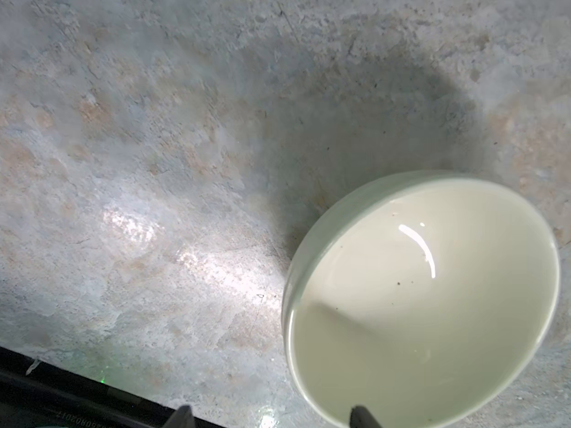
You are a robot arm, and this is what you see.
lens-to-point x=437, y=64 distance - 16.1 centimeters
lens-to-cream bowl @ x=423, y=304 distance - 17.6 centimeters
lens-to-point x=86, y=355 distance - 17.1 centimeters
